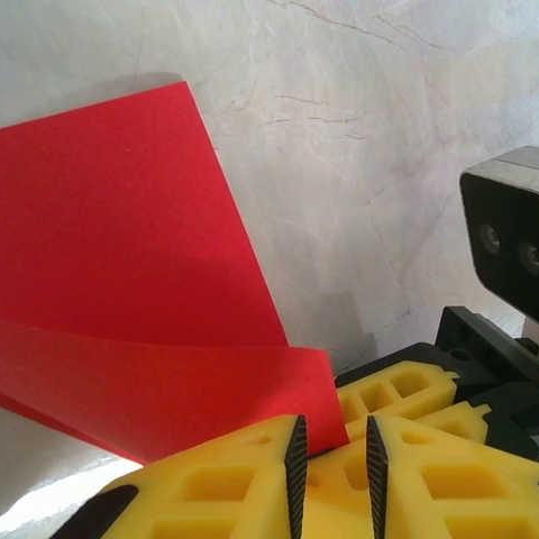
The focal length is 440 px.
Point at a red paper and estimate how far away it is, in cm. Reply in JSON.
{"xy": [112, 236], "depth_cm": 9.2}
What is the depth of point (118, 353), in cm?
9.1
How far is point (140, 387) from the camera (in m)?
0.096
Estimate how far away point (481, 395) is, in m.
0.127
